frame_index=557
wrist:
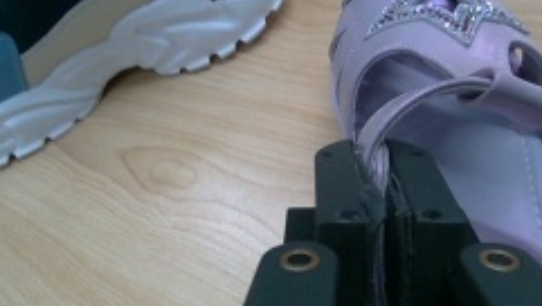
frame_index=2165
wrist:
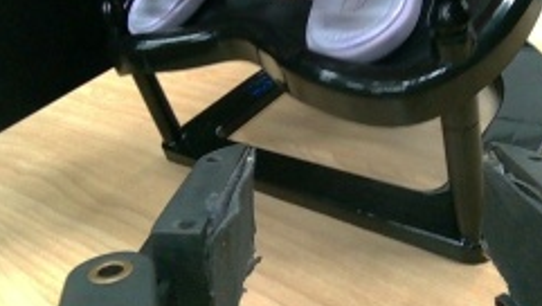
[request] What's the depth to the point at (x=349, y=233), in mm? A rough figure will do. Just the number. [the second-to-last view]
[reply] 77
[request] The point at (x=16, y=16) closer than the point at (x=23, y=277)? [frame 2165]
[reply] nope
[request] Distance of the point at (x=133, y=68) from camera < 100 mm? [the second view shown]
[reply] nope
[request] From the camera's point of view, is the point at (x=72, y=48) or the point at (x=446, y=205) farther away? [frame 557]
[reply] point at (x=72, y=48)
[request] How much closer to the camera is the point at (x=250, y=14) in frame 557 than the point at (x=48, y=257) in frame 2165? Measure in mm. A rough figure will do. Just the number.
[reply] 112
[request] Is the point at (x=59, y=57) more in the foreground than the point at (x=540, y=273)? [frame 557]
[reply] nope
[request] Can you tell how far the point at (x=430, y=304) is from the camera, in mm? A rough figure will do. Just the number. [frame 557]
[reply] 76
